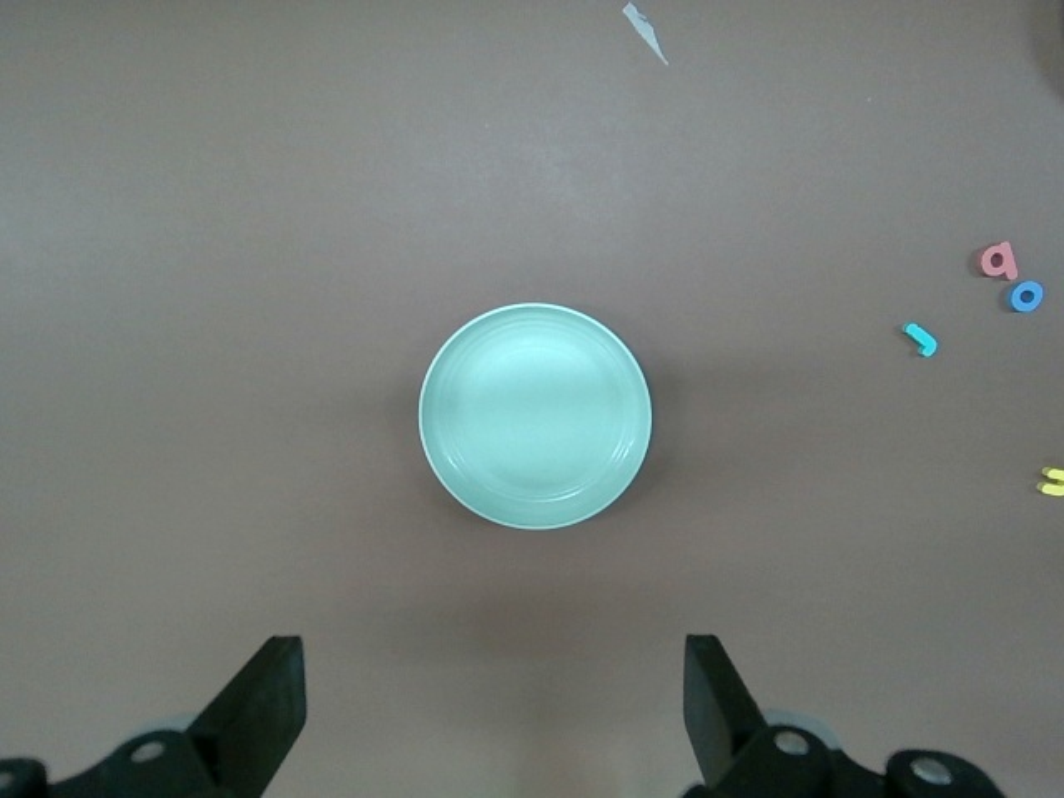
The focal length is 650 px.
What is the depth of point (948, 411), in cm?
55.3
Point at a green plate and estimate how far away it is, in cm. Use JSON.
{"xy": [534, 414], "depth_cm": 56.4}
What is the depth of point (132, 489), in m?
0.601
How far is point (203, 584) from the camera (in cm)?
61.9
